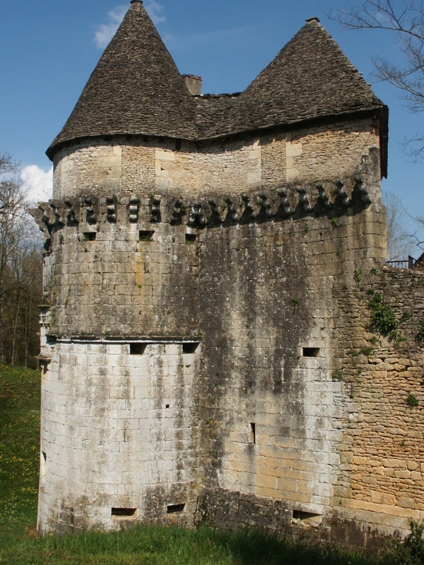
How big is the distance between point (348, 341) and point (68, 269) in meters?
5.64

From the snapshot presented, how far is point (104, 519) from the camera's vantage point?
10.9 metres

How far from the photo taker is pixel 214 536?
956 centimetres

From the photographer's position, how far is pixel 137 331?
11.1 meters

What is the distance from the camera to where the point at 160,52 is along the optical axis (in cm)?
1316

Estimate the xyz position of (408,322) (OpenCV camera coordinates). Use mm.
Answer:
(3100, 635, 9124)

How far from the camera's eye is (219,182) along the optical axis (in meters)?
11.8

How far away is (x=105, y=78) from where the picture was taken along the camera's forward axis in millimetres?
12542

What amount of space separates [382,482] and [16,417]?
14.8 meters

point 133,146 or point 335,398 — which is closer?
point 335,398

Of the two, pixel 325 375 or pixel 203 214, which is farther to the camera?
pixel 203 214

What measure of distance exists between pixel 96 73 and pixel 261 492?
9.40 m

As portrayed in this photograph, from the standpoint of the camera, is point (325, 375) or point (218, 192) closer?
point (325, 375)

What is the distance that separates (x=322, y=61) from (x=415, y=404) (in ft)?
22.6

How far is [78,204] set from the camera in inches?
453

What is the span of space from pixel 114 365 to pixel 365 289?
488cm

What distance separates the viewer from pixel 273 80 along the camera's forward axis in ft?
39.4

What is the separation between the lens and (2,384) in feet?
75.7

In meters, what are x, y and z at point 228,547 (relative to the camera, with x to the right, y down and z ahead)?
(0.25, 4.02, 8.85)

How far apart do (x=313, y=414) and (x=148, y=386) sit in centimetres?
320

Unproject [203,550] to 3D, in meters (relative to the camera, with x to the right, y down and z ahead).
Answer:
(-0.13, 4.04, 8.78)
